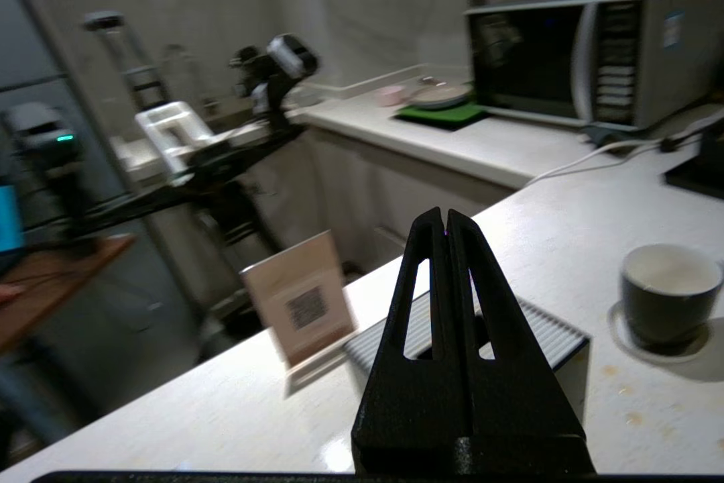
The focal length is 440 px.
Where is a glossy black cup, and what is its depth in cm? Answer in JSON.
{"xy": [672, 279], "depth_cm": 47.3}
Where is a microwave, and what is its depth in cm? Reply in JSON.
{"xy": [604, 62], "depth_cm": 89.6}
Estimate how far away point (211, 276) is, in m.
1.907
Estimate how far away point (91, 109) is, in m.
1.429
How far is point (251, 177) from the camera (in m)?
1.724
